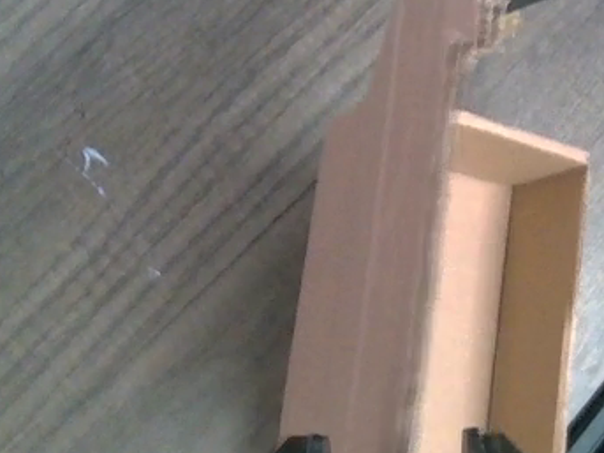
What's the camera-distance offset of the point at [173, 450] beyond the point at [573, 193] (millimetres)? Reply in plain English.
From the viewpoint, the point at [173, 450] is farther than the point at [573, 193] by approximately 67 millimeters.
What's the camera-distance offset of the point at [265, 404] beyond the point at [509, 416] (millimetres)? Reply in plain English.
From the viewpoint, the point at [265, 404] is farther than the point at [509, 416] by approximately 60 millimeters.
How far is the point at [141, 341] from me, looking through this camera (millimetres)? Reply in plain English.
From where the picture was taken, the point at [141, 341] is about 333 millimeters away.
